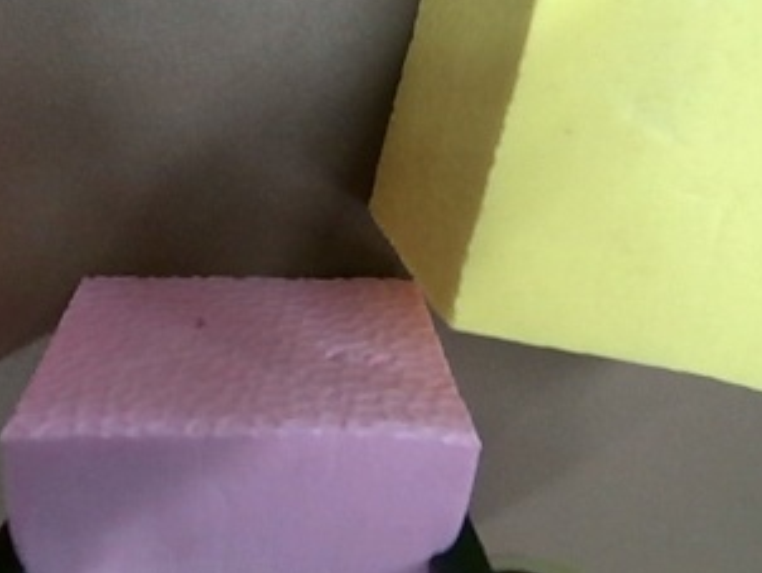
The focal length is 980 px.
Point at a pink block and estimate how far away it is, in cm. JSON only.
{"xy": [238, 458], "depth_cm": 12.1}
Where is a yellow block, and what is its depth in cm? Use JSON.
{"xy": [697, 112], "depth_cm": 11.6}
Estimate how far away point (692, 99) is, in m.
0.116
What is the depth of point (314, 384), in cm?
13.3
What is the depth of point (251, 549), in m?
0.124
